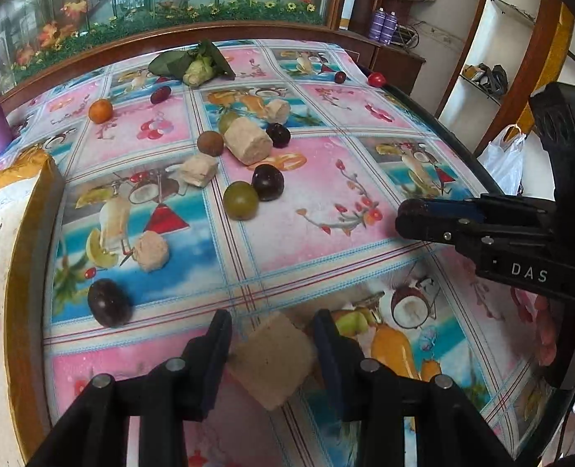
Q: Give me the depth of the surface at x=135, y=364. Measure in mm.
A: 104 millimeters
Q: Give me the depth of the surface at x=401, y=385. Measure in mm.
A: 65 millimeters
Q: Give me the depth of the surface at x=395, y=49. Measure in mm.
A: 1032 millimeters
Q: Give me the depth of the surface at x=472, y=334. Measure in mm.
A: 142 millimeters
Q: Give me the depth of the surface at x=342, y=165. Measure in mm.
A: 224 millimeters
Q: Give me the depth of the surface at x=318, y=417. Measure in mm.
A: 104 millimeters
